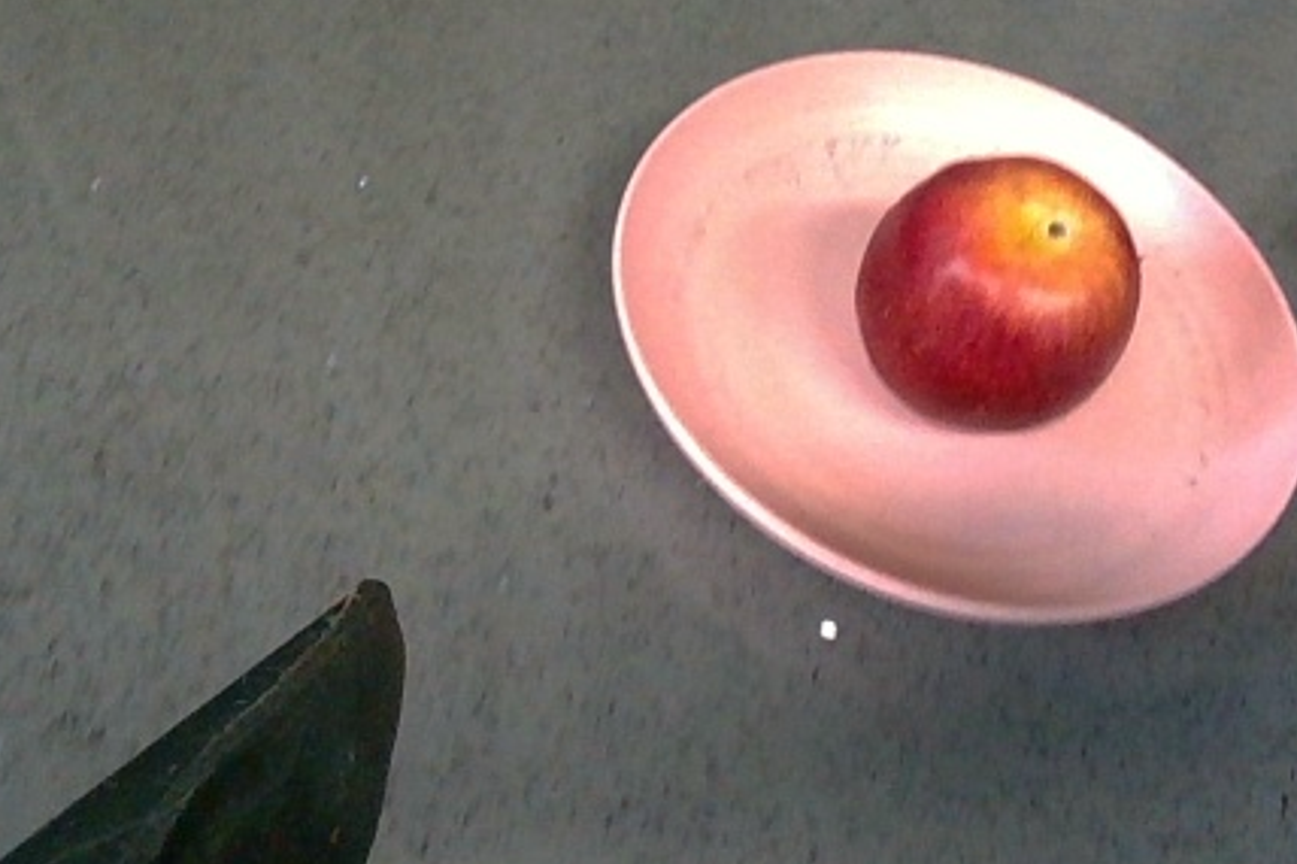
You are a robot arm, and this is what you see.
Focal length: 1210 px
What width must the gripper clear to close on the apple? No need to be exact.
79 mm.
